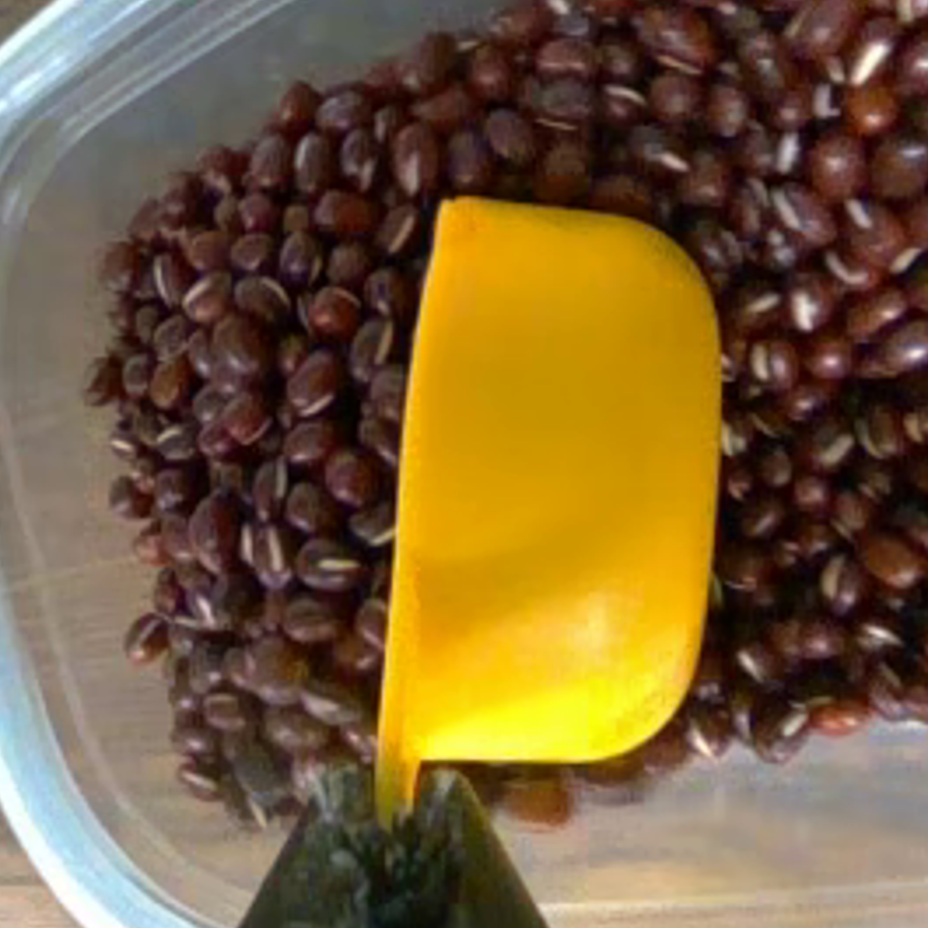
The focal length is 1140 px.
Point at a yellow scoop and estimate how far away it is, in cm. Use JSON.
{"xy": [555, 467], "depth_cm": 10.4}
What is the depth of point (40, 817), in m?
0.136
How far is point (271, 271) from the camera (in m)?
0.145
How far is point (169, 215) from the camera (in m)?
0.150
